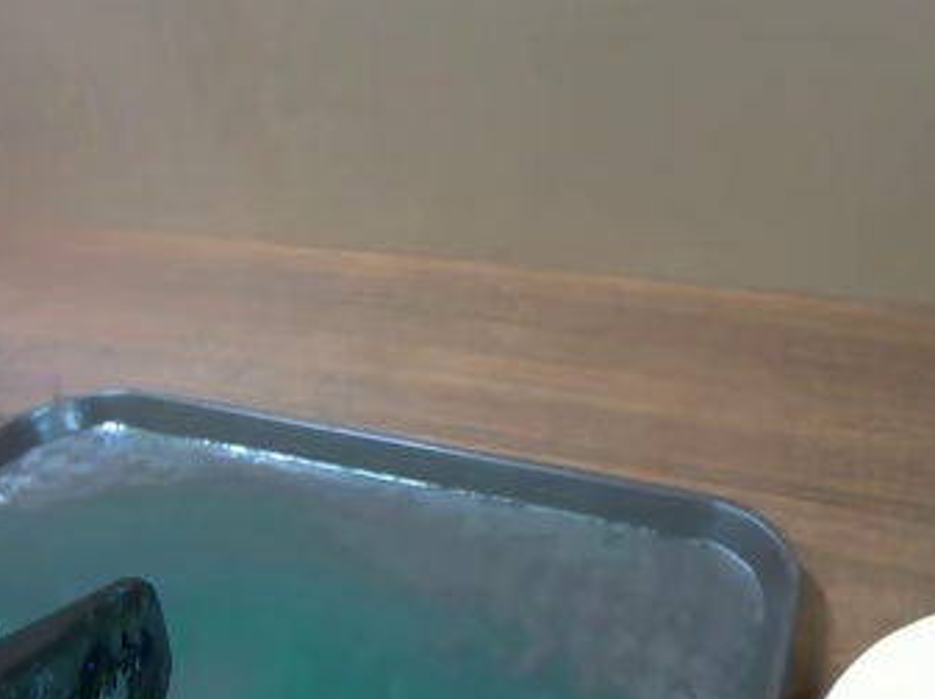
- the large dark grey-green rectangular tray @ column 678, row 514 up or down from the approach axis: down
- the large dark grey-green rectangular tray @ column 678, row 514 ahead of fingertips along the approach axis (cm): 24.7
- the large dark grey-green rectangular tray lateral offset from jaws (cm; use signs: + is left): -3.3
